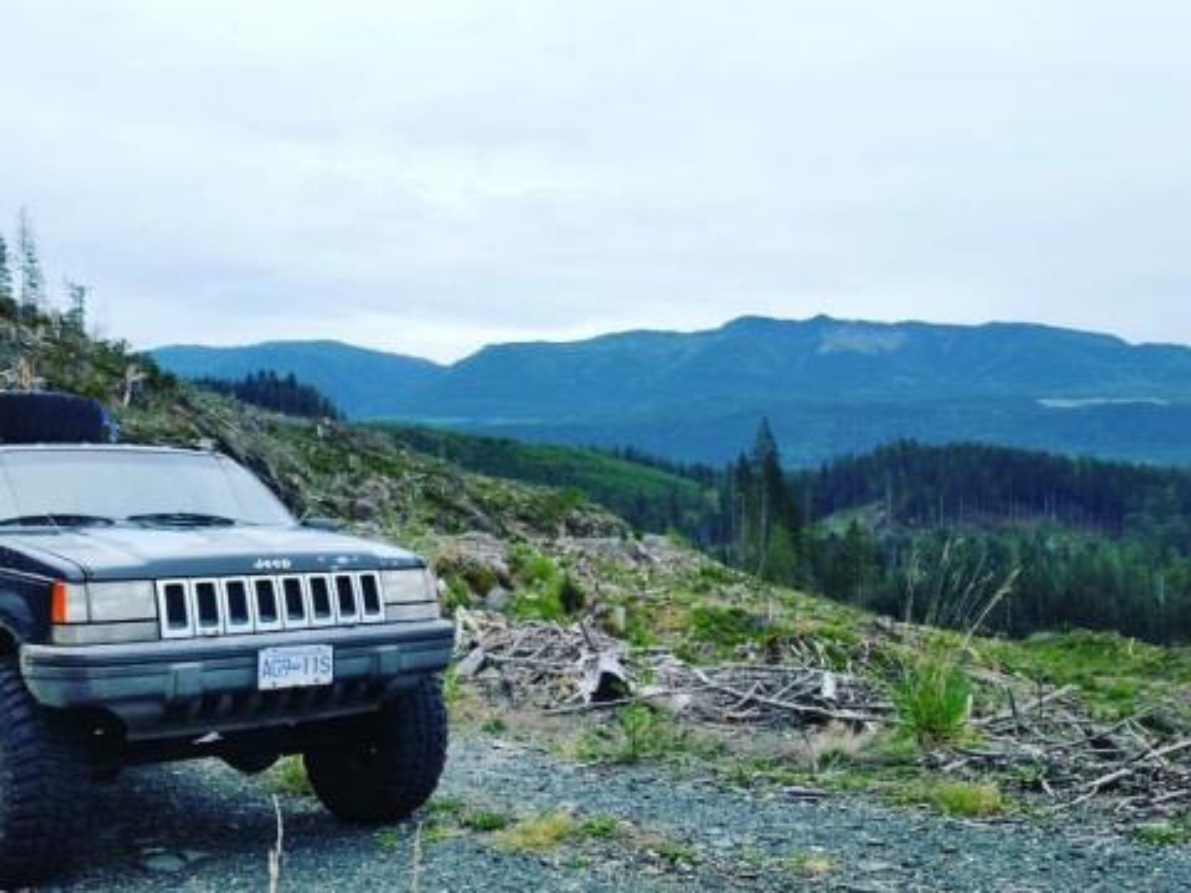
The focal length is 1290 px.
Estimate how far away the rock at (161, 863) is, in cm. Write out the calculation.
Edge pixels: (141, 862), (186, 862)
Actual size ≈ 22.7 cm
Apparent size = 186 - 141 = 45 px
Depth = focal length × actual size / apparent size = 1290 × 22.7 / 45 = 650.7 cm
